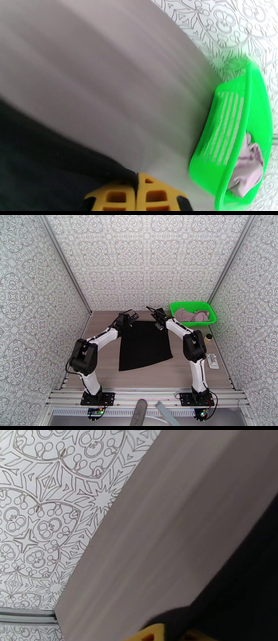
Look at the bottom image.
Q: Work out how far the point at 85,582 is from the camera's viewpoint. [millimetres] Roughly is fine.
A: 396 mm
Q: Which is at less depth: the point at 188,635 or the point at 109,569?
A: the point at 188,635
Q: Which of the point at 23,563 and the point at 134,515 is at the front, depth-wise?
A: the point at 134,515
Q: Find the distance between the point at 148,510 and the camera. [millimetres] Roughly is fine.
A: 309 mm
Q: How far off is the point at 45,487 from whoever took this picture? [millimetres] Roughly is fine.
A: 328 mm
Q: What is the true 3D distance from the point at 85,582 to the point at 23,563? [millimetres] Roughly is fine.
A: 133 mm
